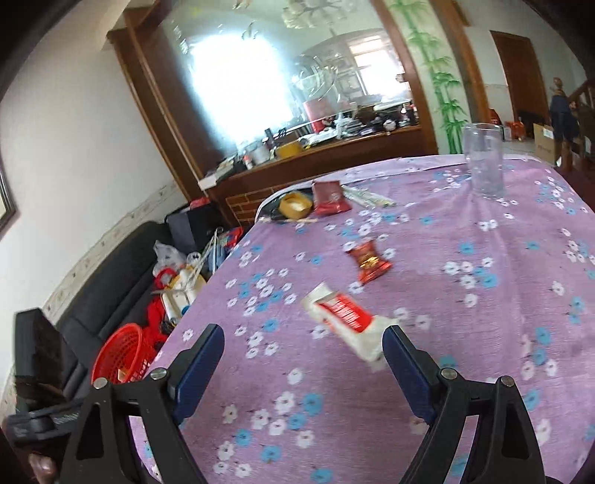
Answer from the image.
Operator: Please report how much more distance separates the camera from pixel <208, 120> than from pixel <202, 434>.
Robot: The gap is 943 mm.
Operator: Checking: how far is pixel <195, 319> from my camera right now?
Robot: Close to 396 mm.
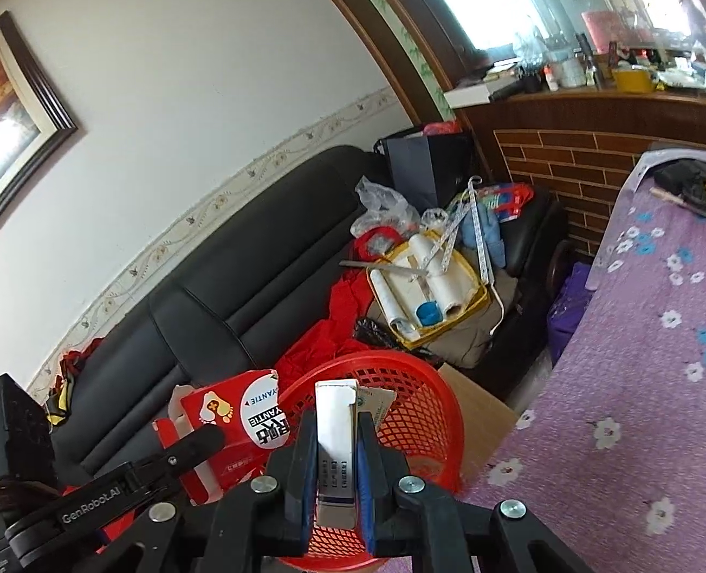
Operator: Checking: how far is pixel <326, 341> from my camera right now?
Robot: Close to 989 mm.
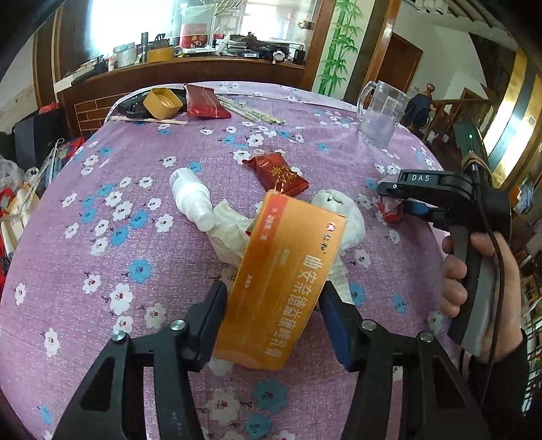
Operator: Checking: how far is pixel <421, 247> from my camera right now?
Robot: Close to 224 mm.
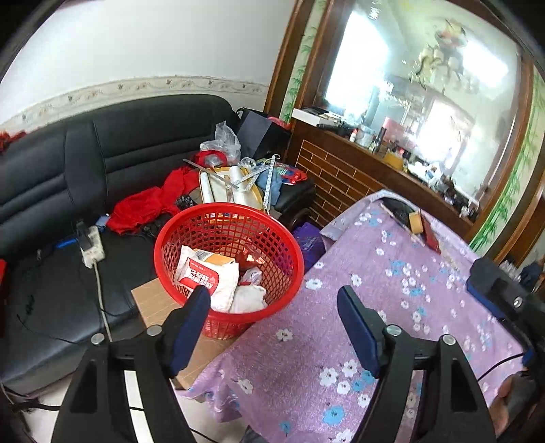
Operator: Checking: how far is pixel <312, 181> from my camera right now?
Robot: Close to 1143 mm.
